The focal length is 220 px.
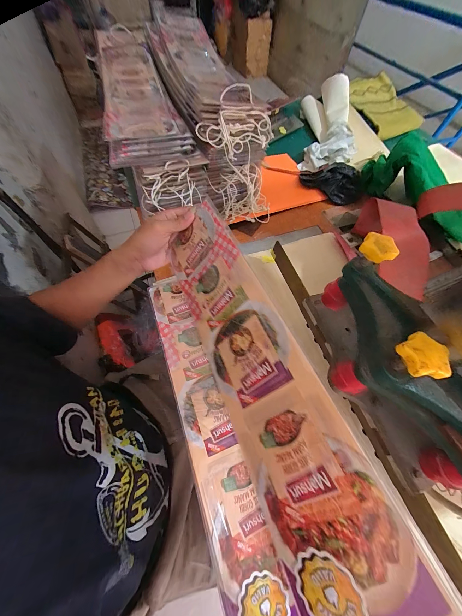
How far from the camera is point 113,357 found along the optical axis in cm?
117.2

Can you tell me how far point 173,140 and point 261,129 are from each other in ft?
0.555

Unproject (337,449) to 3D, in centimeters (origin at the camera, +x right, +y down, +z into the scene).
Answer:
(9.2, 12.2, 19.1)

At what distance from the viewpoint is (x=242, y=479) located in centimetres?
29.6

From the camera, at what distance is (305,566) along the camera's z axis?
0.189 m

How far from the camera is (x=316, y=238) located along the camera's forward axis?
56.2cm

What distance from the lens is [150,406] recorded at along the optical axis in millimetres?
501

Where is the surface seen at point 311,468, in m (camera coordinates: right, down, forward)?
(0.073, 0.147, 0.201)

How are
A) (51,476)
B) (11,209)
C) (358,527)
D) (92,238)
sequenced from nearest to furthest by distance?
1. (358,527)
2. (51,476)
3. (11,209)
4. (92,238)

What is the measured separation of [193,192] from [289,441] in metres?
0.472

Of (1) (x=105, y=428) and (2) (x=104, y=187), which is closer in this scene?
(1) (x=105, y=428)

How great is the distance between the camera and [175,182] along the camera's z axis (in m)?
0.444

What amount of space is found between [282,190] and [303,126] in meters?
0.409

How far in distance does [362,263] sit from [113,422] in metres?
0.413

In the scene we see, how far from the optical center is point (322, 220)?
2.073 feet

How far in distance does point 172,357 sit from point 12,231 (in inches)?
33.46

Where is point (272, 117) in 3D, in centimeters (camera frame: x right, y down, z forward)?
(16.1, -73.3, 85.0)

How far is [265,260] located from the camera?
531mm

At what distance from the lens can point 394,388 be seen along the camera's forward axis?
21.7 cm

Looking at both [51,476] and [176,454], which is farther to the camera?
[176,454]

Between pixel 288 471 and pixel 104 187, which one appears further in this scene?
pixel 104 187

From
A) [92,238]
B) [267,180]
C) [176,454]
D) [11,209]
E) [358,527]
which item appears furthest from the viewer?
[92,238]

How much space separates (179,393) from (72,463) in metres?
0.148
